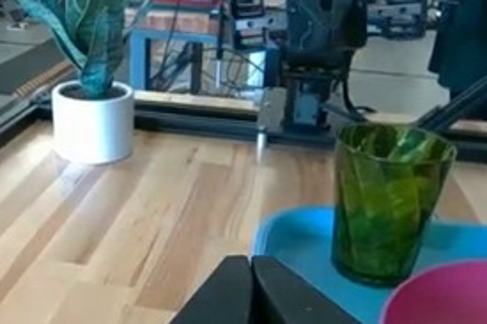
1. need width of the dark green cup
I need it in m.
0.075
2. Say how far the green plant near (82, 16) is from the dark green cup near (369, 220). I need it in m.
0.368
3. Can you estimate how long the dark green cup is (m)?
0.134
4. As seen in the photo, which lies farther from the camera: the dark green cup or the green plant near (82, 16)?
green plant
